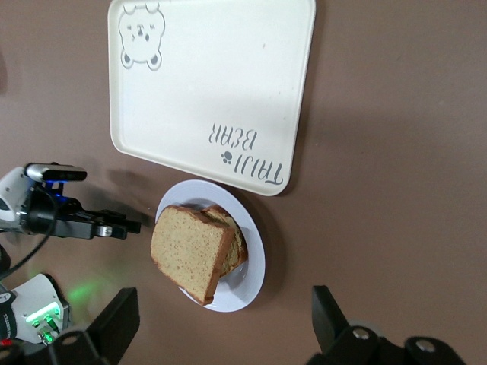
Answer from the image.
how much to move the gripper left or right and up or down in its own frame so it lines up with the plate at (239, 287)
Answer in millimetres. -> You'd move 4 mm to the right and 132 mm down.
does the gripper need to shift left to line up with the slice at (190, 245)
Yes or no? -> Yes.
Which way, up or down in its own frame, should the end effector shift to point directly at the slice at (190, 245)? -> To aim directly at the slice at (190, 245), the end effector must shift, in its own frame, down.
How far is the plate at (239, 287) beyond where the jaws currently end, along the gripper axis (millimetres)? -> It's 274 mm.
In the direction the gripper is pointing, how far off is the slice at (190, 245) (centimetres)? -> Approximately 25.9 cm.
